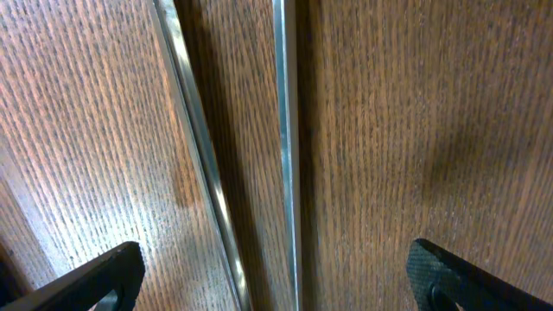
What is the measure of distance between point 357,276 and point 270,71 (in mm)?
95

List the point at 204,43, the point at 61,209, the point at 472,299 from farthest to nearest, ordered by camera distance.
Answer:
1. the point at 61,209
2. the point at 204,43
3. the point at 472,299

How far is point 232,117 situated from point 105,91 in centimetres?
4.3

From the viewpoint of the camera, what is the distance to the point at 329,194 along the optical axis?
0.108 metres

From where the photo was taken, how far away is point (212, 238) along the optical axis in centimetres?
11.6

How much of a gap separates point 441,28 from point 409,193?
58mm

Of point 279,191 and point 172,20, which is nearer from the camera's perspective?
point 172,20

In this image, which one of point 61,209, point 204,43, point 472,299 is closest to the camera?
point 472,299

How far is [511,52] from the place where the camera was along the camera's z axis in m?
0.088

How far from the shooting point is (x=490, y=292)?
0.199ft

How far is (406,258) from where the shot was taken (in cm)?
12.0

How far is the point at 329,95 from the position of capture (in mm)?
94

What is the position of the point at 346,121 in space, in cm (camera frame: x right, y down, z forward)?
(2.4, -1.2, 9.7)

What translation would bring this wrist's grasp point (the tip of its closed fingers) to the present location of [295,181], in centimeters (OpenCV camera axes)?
(0.7, -2.4, 0.9)

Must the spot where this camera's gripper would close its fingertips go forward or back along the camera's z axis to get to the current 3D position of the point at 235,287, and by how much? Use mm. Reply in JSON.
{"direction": "forward", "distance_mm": 30}

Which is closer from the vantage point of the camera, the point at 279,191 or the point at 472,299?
the point at 472,299

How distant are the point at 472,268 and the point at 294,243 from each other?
6.3cm

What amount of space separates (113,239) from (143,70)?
0.240 feet

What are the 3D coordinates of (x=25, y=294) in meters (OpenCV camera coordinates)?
(-0.117, 0.064, 0.129)

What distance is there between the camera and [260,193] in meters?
0.108

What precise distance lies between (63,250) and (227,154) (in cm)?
8.6

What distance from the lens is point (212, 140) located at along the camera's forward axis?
0.328 ft

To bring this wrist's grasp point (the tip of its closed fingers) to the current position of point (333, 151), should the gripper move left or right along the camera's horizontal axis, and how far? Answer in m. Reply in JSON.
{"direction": "right", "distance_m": 0.021}

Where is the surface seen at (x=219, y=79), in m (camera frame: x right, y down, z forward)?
(-0.019, -0.025, 0.092)

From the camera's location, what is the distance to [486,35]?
87 millimetres

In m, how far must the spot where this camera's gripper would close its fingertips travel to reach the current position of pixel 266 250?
0.024
